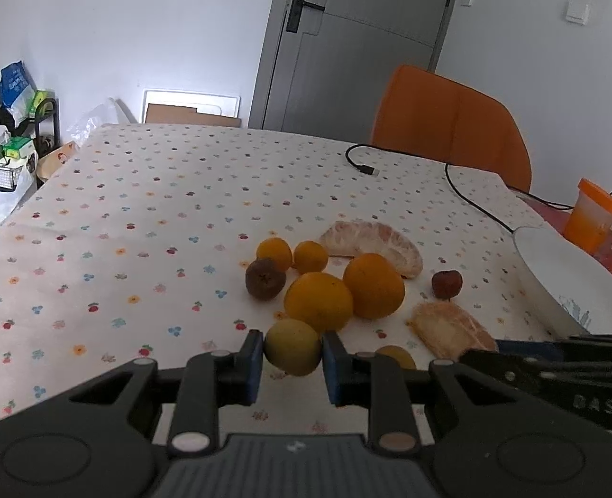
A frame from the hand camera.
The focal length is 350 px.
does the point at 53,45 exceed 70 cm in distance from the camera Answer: Yes
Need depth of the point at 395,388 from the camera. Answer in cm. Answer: 8.3 cm
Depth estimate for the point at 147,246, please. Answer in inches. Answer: 9.4 in
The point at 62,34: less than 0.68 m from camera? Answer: No
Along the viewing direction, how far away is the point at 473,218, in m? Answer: 0.425 m
